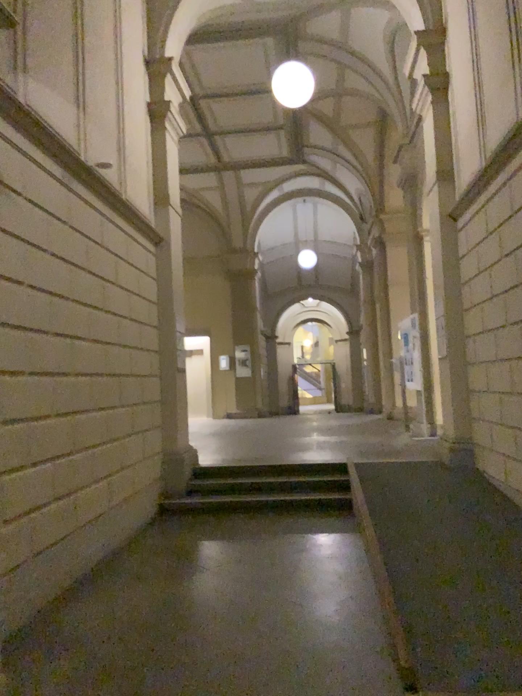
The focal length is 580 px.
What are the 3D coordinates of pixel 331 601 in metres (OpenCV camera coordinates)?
(0.43, 1.54, 3.44)

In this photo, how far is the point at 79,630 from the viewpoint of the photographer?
3.17 metres

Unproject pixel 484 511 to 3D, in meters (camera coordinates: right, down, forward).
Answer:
(1.71, 1.30, 4.43)

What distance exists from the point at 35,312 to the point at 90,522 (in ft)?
5.57

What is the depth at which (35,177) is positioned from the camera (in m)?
3.74

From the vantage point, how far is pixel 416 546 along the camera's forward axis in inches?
153

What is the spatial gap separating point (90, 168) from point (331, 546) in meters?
3.57

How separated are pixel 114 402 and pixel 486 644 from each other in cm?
336

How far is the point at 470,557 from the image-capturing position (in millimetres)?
3680

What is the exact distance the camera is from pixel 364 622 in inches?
124

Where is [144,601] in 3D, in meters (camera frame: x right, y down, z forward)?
(-0.71, 1.59, 3.56)

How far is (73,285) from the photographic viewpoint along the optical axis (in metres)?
4.25

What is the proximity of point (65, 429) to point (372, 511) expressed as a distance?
250cm

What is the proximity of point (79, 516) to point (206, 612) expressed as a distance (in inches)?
52.2

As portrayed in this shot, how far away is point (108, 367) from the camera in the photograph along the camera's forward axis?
4883 mm

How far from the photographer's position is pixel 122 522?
16.4 feet

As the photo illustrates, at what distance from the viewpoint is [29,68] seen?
391 cm
